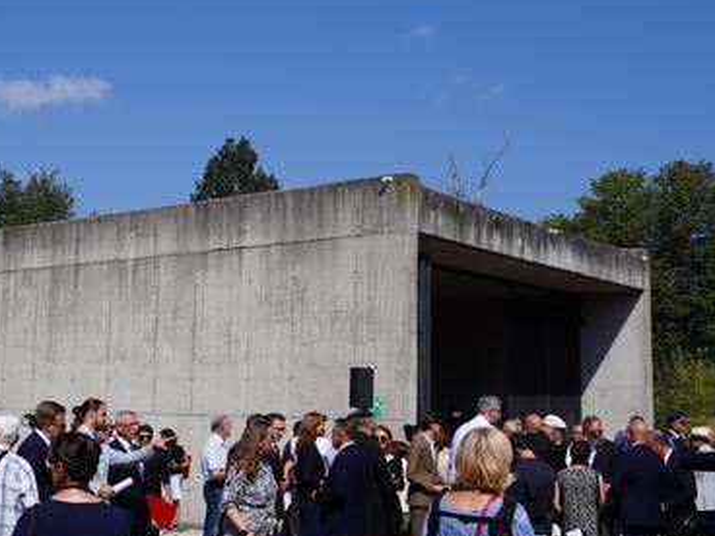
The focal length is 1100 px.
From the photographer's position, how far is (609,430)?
23.0 metres

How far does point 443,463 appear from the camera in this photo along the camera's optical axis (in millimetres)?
12105

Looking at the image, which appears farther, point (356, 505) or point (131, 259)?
point (131, 259)

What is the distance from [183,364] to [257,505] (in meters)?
9.23

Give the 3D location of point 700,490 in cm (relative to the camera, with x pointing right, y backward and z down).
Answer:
(406, -1366, 265)

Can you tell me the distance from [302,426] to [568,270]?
11605 millimetres

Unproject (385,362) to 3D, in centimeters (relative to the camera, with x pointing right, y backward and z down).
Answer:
(37, -1484, 126)

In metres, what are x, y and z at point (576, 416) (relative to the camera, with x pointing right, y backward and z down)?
(4.45, -23.26, 3.05)

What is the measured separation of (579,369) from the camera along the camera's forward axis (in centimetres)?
2357

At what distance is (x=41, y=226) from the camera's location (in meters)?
19.1

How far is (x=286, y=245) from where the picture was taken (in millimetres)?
16036

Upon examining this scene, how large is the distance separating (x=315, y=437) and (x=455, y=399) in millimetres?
18446

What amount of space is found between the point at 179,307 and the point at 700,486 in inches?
311

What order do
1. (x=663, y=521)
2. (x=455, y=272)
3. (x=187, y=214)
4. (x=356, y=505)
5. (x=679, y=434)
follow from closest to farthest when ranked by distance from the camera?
(x=356, y=505)
(x=663, y=521)
(x=679, y=434)
(x=187, y=214)
(x=455, y=272)

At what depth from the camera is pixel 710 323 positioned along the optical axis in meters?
58.2

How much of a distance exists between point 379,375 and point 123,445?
5.53 m

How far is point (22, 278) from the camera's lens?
1910 centimetres

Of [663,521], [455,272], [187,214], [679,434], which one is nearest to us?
[663,521]

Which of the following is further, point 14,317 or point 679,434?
point 14,317

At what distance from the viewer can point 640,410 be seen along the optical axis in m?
22.6

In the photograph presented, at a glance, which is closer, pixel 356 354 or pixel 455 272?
pixel 356 354

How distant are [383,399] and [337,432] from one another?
399 centimetres

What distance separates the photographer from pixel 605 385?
2302 cm
